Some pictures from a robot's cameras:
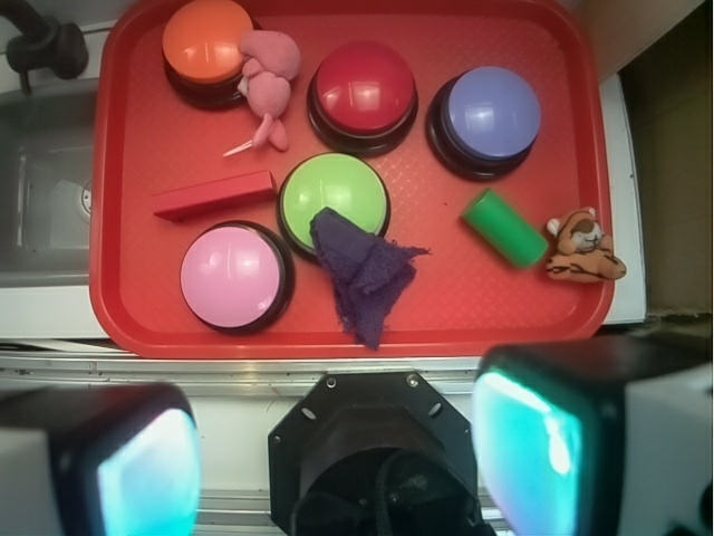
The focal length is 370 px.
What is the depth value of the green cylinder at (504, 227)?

26.6 centimetres, roughly.

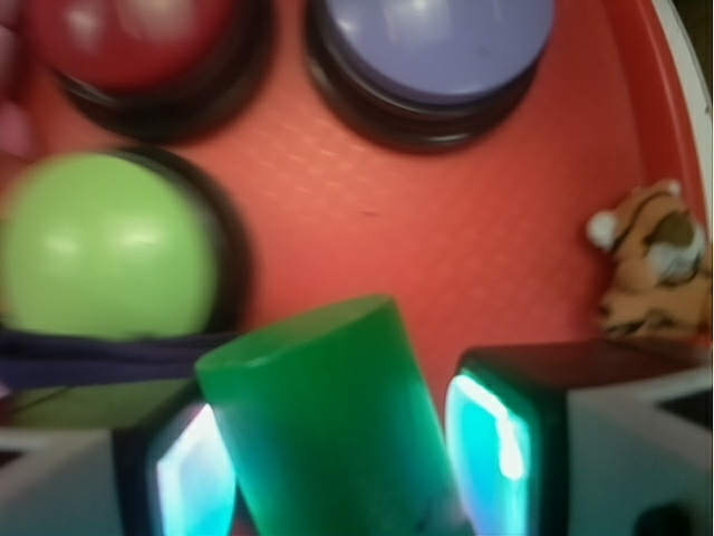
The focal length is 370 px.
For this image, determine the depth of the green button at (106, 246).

Roughly 10.4 centimetres from the viewpoint.

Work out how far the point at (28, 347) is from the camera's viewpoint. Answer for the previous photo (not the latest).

29.5 centimetres or so.

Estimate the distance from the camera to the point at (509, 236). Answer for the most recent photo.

Somewhere near 13.9 centimetres.

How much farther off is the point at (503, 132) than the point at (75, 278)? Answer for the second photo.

The gap is 3.2 centimetres.

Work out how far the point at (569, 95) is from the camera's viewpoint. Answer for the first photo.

29.6 centimetres, roughly.

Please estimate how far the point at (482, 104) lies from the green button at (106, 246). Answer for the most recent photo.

Roughly 12.0 centimetres.

